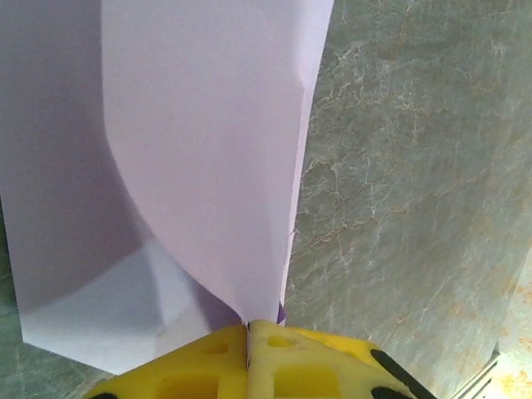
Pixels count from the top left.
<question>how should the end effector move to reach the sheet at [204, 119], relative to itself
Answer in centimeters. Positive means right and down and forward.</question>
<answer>[-1.5, -4.0, 4.4]</answer>
